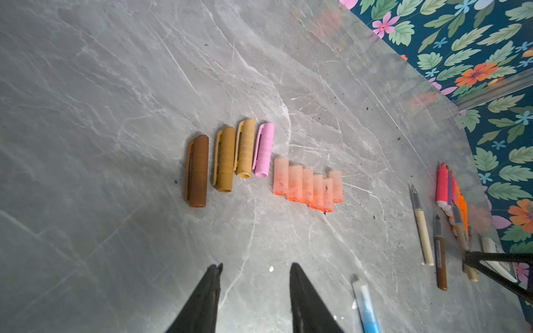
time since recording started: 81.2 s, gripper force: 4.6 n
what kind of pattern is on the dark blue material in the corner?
it has a floral print with leaves and orange and pink flowers.
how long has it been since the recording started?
it's been 81.2 s since the recording started.
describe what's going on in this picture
a grey marbled surface has small pen caps in browns, tan, pink and peach laid out in rows, with some pens or markers lying off to the right. dark floral material shows in the upper right, and two black gripper fingers poke in from the bottom.
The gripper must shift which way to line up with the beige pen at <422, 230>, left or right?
right
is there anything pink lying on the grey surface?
yes, there is
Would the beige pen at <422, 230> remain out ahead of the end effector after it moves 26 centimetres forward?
no
